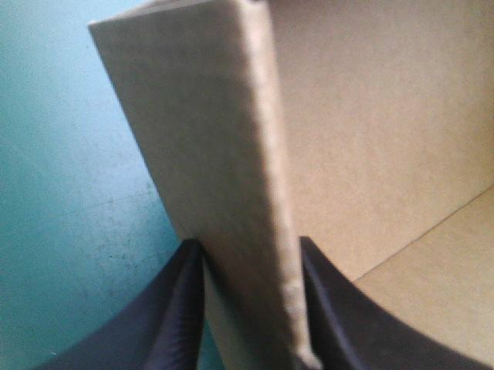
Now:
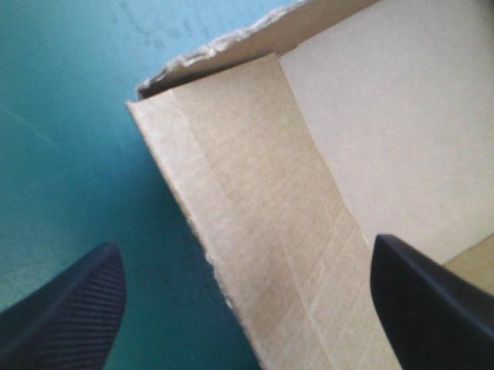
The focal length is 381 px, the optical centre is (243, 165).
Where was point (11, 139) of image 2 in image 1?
[21, 187]
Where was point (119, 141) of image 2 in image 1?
[101, 195]
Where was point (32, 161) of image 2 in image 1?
[33, 204]
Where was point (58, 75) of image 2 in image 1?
[65, 146]
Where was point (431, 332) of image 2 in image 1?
on the gripper
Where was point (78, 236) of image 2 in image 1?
[56, 265]
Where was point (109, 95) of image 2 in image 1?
[100, 163]
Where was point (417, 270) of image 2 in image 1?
on the gripper
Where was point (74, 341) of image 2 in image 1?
on the gripper
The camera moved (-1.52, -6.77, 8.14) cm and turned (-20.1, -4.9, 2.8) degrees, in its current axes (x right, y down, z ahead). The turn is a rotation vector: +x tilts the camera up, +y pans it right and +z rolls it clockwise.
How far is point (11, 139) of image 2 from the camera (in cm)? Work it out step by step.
Match in image 1: (21, 187)
Lens distortion: small
Corrected for the turn = (21, 187) rotated by (20.1, 4.9, -2.8) degrees = (54, 62)
Parallax in y = 62 - 139 = -77 px
Pixels from centre = 62 - 165 = -103 px
Depth = (focal length * move down - pixels from centre * move ahead) / parallax = (381 * (-6.77) - (-103) * 8.14) / (-77) = (-2579.37 - (-838.42)) / (-77) = -1740.95 / (-77) = 22.6 cm
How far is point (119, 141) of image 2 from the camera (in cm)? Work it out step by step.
Match in image 1: (101, 195)
Lens distortion: small
Corrected for the turn = (101, 195) rotated by (20.1, 4.9, -2.8) degrees = (132, 66)
Parallax in y = 66 - 141 = -75 px
Pixels from centre = 66 - 165 = -99 px
Depth = (focal length * move down - pixels from centre * move ahead) / parallax = (381 * (-6.77) - (-99) * 8.14) / (-75) = (-2579.37 - (-805.86)) / (-75) = -1773.51 / (-75) = 23.6 cm
